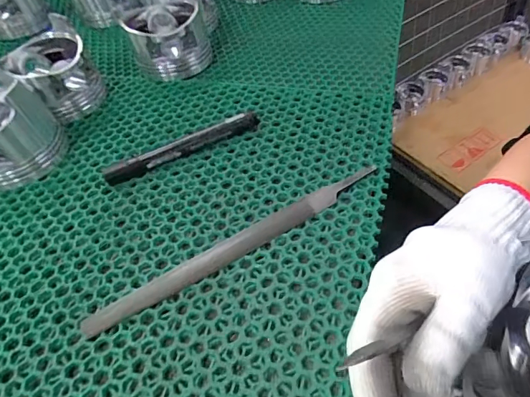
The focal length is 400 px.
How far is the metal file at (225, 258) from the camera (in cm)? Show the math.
Edges: (81, 333), (374, 170)
Physical size ≈ 25.4 cm
Size in the image = √((374 - 81)² + (333 - 170)²) = 335 px
Distance from the camera = focal length × physical size / size in the image = 400 × 25.4 / 335 = 30.3 cm
